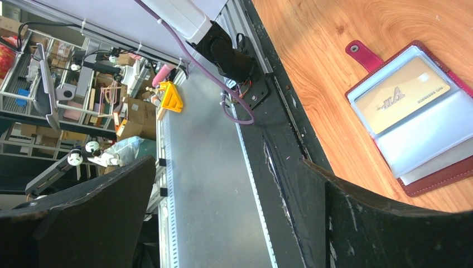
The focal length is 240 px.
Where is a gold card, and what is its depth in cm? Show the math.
Position in the image: (414, 86)
Edge pixels: (389, 75), (413, 111)
Span in the image = √((413 - 389)² + (111 - 75)²) = 43 px
Real span ≈ 5.3 cm
Distance = focal length × real span / span in the image = 240 × 5.3 / 43 = 29.6 cm
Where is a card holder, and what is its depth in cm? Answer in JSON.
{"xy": [411, 121], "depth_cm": 26.6}
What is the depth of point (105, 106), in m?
4.15
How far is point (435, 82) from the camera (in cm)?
25.6
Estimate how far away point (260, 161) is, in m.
0.46
